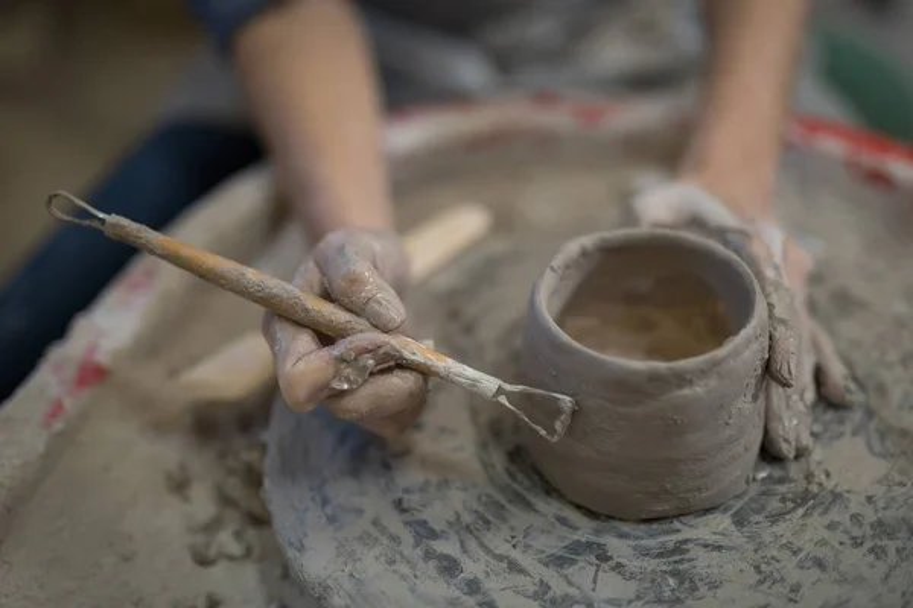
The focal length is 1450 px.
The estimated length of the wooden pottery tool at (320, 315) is 18.9 cm.
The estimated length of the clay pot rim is 8.0 cm.
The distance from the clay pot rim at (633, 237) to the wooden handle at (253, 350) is 17.9 cm.
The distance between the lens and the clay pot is 47.1 cm.
